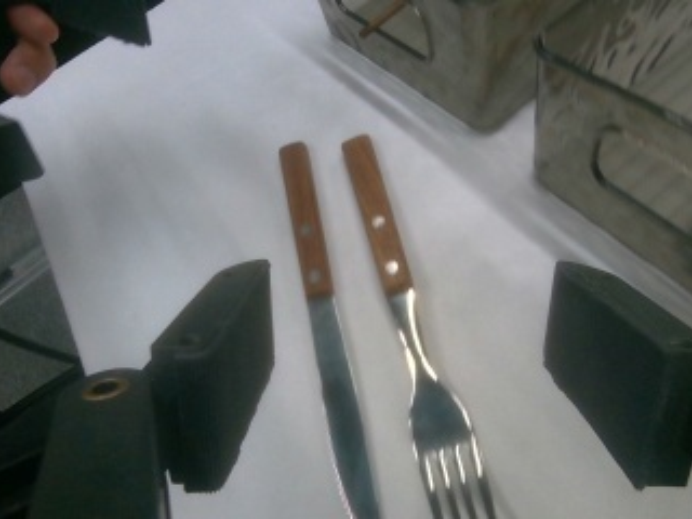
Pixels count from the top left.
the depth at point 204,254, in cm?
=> About 26.0 cm
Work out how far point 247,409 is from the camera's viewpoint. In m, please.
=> About 0.084 m
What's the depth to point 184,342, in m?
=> About 0.071 m
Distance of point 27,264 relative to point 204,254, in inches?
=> About 49.8 in
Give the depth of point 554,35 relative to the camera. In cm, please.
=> About 16.4 cm
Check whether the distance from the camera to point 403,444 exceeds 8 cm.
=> Yes
